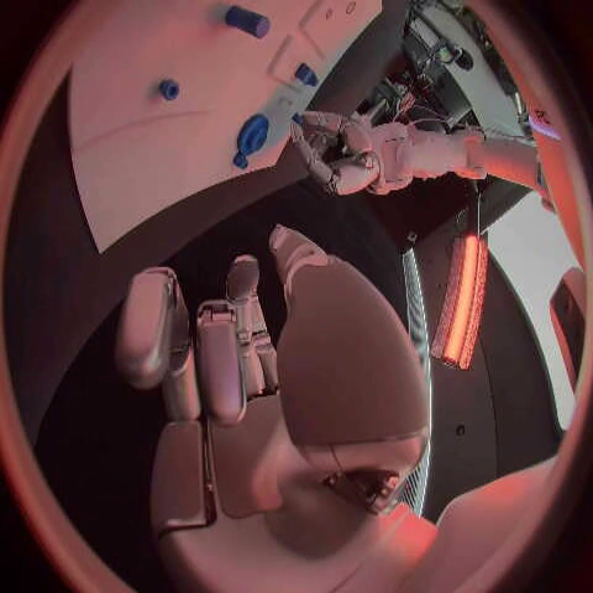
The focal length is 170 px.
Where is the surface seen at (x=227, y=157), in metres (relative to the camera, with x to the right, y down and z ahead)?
(-0.103, -0.175, 0.219)

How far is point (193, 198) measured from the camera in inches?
8.70

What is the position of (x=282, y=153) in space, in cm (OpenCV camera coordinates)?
(-2.7, -28.6, 36.5)

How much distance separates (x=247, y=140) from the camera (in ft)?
0.697

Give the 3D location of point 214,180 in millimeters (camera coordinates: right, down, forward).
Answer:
(-130, -152, 235)

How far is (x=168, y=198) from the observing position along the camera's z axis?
17.2cm

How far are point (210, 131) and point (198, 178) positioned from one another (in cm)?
6.3

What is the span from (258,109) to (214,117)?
3.18 inches

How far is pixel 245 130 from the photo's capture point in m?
0.195

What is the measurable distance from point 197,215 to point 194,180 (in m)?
0.077

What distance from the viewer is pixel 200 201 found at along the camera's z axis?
24.7cm

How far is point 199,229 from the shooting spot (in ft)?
0.982

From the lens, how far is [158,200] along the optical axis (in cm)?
15.9

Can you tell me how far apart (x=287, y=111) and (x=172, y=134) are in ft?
0.718

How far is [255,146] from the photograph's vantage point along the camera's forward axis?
8.92 inches

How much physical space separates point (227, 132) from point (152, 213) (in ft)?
0.438

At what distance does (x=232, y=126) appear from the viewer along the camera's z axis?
177 millimetres
